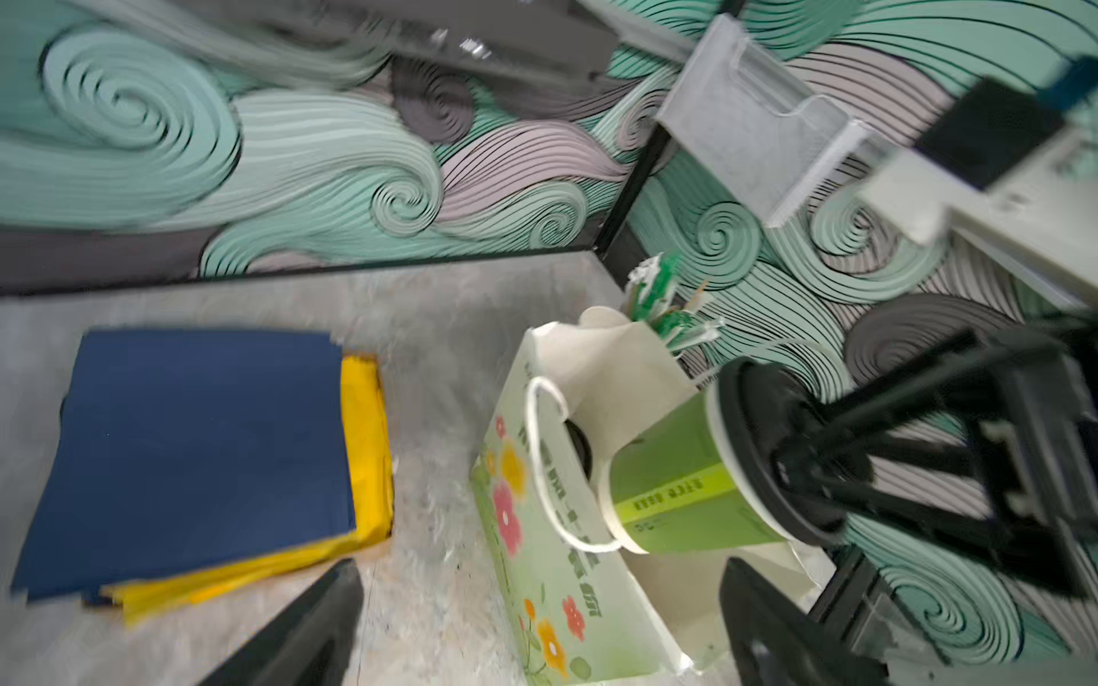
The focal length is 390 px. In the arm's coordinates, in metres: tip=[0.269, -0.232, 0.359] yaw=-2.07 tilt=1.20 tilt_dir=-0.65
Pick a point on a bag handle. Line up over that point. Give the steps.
Bag handle: at (539, 384)
Where the gripper would land: (395, 673)
Offset right in the image ≈ 0.043 m
Offset up in the image ≈ 0.138 m
Image right, in the arm's axes = (cos(yaw), sin(yaw)) = (cos(-2.07), sin(-2.07)) = (-0.479, -0.878)
Image up, in the arm's axes = (-sin(yaw), cos(yaw)) = (0.878, -0.479)
Move = offset right × image right + offset up × image up = 0.043 × (-0.479, -0.878) + 0.138 × (0.878, -0.479) = (0.101, -0.104) m
Goal = tip + move = (0.269, -0.232) + (0.101, -0.104) = (0.370, -0.336) m
Distance to move = √(0.101² + (-0.104)²) = 0.145 m
Lined up before the move (within 0.02 m)? 0.145 ≥ 0.02, so no
